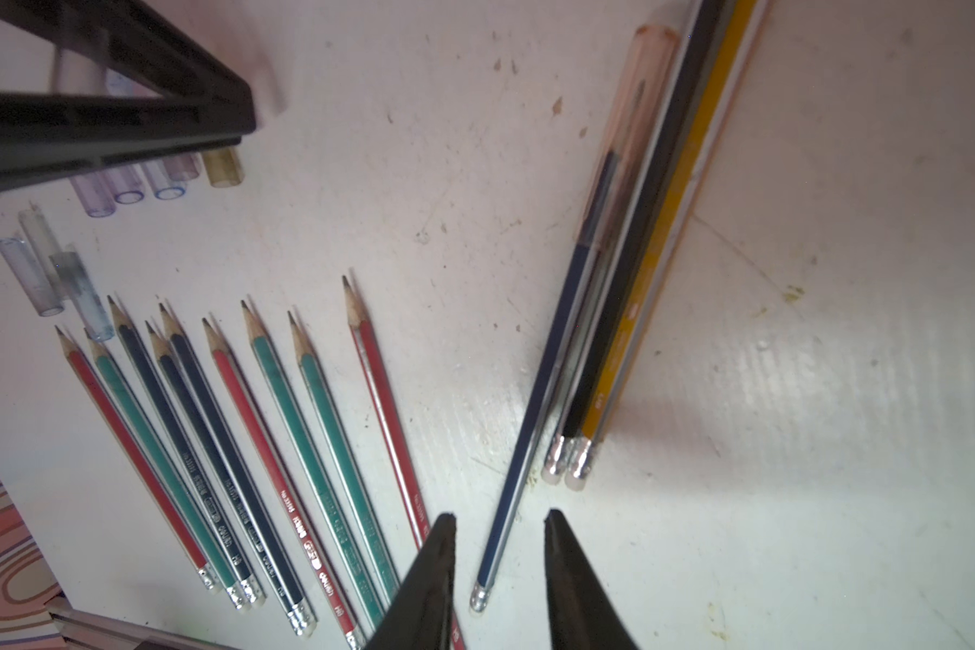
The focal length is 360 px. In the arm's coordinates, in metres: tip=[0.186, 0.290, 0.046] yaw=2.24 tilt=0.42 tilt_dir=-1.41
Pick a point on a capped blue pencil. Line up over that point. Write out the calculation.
Capped blue pencil: pixel (540, 394)
Spot straight below the gripper: (542, 456)
Error right in the image: about -0.001 m
Error up in the image: about 0.021 m
Image right, in the arm's axes = (cos(yaw), sin(yaw)) = (cos(2.24), sin(2.24)) = (-0.620, 0.784)
Image up, in the arm's axes = (-sin(yaw), cos(yaw)) = (-0.784, -0.620)
Move = error right * image right + error up * image up = -0.001 * (-0.620, 0.784) + 0.021 * (-0.784, -0.620) = (-0.016, -0.014) m
Target = tip + move = (0.186, 0.290) + (-0.016, -0.014) = (0.170, 0.276) m
Distance to move = sqrt((-0.016)^2 + (-0.014)^2) = 0.021 m
Lined up already (within 0.02 m)? 0.021 >= 0.02, so no
